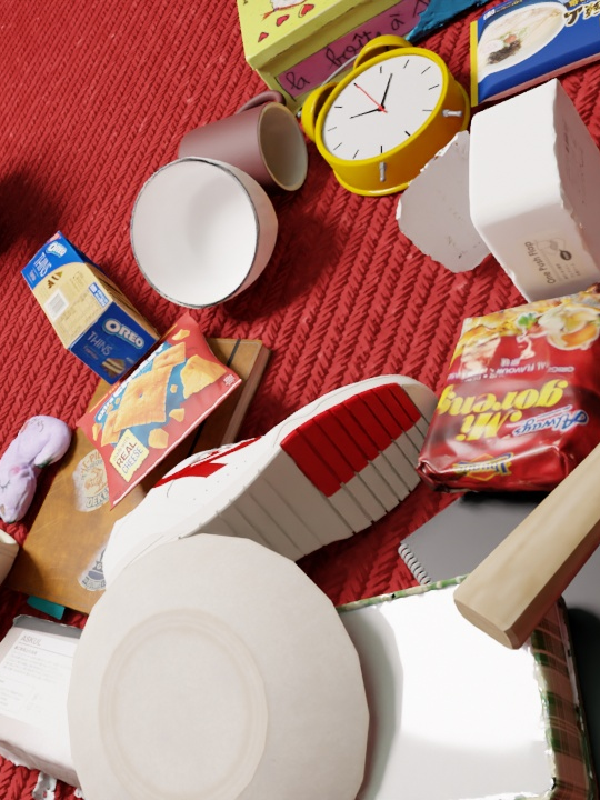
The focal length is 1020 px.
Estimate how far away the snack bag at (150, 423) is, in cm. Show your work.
Edge pixels: (109, 500), (237, 375)
Actual size ≈ 13.4 cm
Apparent size = √((237 - 109)² + (500 - 375)²) = 179 px
Distance from the camera = focal length · actual size / apparent size = 1020 · 13.4 / 179 = 76.4 cm
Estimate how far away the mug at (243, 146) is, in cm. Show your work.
Edge pixels: (177, 152), (307, 152)
Actual size ≈ 10.9 cm
Apparent size = 307 - 177 = 130 px
Distance from the camera = focal length · actual size / apparent size = 1020 · 10.9 / 130 = 85.5 cm
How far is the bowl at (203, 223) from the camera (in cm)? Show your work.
Edge pixels: (203, 157), (203, 308)
Actual size ≈ 11.9 cm
Apparent size = 308 - 157 = 151 px
Distance from the camera = focal length · actual size / apparent size = 1020 · 11.9 / 151 = 80.4 cm
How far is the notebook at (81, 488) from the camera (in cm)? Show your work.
Edge pixels: (237, 339), (22, 593)
Actual size ≈ 25.6 cm
Apparent size = √((237 - 22)² + (593 - 339)²) = 333 px
Distance from the camera = focal length · actual size / apparent size = 1020 · 25.6 / 333 = 78.4 cm
